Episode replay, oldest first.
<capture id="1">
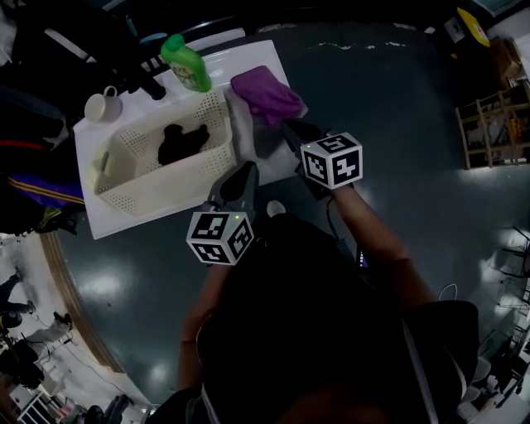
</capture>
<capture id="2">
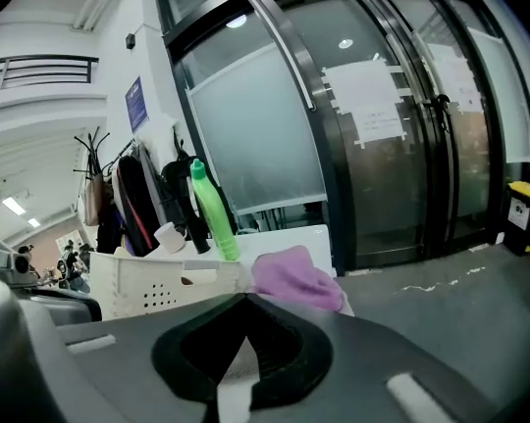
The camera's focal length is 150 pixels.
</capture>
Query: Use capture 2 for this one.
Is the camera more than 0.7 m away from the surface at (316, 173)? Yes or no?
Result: Yes
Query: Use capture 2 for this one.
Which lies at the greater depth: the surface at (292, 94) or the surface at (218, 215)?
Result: The surface at (292, 94)
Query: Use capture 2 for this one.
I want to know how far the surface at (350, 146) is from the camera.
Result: About 0.902 m
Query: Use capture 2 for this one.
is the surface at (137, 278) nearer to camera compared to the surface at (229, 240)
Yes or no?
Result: Yes
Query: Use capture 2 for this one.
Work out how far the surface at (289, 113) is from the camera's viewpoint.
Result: About 0.975 m
